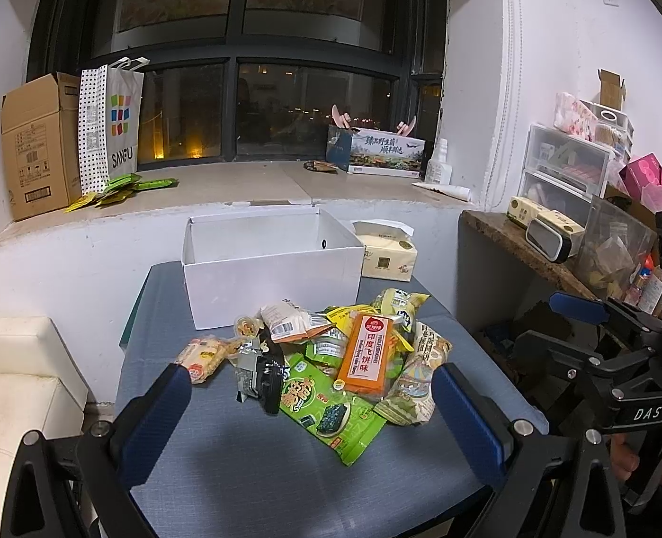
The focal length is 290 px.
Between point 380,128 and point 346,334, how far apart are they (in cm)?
107.1

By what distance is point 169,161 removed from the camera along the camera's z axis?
95.6cm

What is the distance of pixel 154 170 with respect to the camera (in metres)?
0.910

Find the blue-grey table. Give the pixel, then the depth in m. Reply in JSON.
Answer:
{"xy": [248, 474], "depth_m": 0.244}

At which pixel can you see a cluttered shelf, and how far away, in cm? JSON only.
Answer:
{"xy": [556, 261], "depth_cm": 54.7}

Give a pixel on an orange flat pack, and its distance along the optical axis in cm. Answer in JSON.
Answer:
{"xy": [365, 354], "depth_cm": 35.7}

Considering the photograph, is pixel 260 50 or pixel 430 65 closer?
pixel 260 50

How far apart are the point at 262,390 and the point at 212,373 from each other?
11.2 cm

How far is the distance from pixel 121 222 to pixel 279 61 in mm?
833

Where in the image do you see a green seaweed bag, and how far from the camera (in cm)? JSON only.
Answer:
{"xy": [324, 405], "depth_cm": 32.1}

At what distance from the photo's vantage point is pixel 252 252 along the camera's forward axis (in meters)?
0.618

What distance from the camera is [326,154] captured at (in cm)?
110.9

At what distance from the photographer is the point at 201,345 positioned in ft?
1.167

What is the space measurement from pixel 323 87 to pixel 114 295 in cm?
104.5

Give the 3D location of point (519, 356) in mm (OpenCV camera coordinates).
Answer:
(107, 48, 134)

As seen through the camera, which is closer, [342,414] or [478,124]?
[342,414]

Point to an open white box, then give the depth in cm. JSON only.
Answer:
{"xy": [272, 280], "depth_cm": 43.4}

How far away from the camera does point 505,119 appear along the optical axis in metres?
0.692

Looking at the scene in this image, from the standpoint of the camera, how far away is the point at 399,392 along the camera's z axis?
12.52 inches

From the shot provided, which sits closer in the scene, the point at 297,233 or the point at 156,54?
the point at 297,233

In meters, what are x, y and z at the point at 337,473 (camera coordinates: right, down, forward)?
(0.011, 0.220, 0.260)

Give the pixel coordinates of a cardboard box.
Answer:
(35, 142)

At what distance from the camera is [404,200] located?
743 mm
